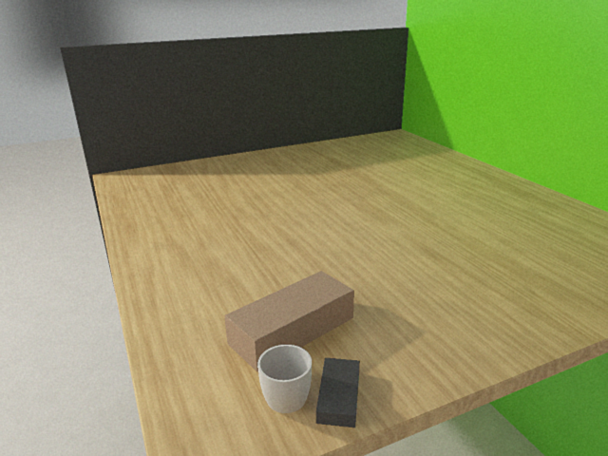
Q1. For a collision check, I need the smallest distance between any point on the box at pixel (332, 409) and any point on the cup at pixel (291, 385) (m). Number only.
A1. 0.012

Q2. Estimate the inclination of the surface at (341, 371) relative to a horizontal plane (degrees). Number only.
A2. 0

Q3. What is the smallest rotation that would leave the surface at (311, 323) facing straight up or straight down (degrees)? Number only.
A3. 90

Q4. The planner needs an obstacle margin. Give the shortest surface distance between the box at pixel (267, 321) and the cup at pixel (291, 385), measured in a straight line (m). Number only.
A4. 0.029

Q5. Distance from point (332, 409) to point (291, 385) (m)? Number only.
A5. 0.058

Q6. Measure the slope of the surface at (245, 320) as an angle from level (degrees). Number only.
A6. 0

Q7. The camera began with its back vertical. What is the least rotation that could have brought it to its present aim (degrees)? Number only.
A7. 26

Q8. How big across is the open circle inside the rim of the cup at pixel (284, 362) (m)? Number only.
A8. 0.061

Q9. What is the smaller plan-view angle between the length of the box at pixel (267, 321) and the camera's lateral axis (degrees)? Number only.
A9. 40

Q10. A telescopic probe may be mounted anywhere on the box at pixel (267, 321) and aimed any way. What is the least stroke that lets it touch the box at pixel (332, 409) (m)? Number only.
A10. 0.056

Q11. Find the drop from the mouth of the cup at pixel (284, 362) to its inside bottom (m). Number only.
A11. 0.053

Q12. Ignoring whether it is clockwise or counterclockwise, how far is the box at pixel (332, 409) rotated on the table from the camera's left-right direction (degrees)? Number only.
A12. 81

